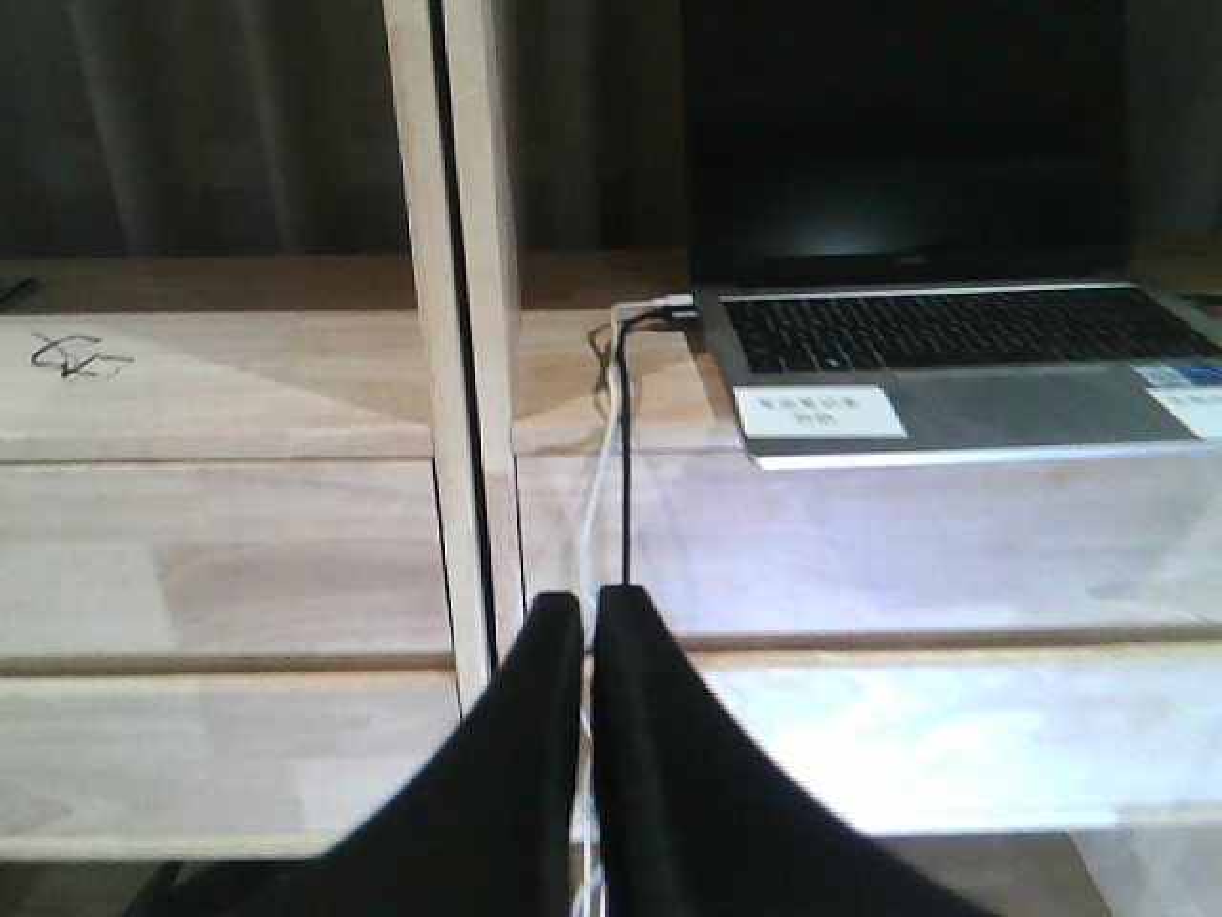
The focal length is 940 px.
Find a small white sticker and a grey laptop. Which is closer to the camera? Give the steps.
Small white sticker: pixel (774, 411), depth ≈ 49.3 cm
Grey laptop: pixel (909, 172), depth ≈ 64.8 cm
Depths: 49.3 < 64.8
Answer: small white sticker
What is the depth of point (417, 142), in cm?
43.5
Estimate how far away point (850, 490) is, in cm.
52.7
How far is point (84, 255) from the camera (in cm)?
86.1
